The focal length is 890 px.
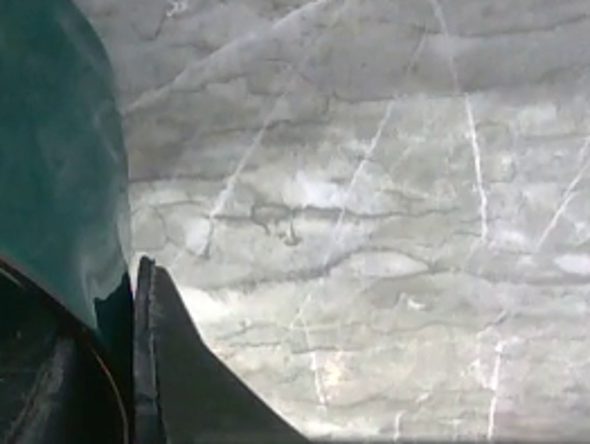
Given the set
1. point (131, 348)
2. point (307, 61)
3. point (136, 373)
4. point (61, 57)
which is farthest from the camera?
point (307, 61)

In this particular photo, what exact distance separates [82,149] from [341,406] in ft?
0.41

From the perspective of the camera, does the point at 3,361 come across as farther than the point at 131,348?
No

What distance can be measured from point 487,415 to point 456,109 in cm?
9.0

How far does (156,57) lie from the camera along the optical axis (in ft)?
0.57

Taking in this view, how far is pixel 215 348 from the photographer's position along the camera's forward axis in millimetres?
227

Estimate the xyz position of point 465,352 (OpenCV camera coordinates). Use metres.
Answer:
(0.039, 0.031, 0.220)

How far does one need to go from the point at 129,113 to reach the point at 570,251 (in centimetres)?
9.7

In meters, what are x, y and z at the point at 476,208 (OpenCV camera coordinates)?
(0.037, -0.003, 0.193)

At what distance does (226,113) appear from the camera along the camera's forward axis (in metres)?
0.18

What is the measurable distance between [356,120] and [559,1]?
0.04 metres

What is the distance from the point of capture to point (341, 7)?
0.17 metres

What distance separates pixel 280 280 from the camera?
8.30 inches

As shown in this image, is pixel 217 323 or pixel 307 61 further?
pixel 217 323

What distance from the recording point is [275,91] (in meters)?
0.18

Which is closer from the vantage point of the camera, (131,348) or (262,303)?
(131,348)

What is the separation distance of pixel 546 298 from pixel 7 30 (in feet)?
0.43

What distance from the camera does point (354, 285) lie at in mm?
210

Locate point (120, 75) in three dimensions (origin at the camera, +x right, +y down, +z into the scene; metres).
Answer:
(-0.036, -0.030, 0.178)

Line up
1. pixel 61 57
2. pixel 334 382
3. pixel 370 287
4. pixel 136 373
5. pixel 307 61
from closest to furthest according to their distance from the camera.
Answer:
pixel 136 373 → pixel 61 57 → pixel 307 61 → pixel 370 287 → pixel 334 382

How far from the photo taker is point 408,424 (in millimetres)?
238

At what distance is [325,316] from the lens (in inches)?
8.55
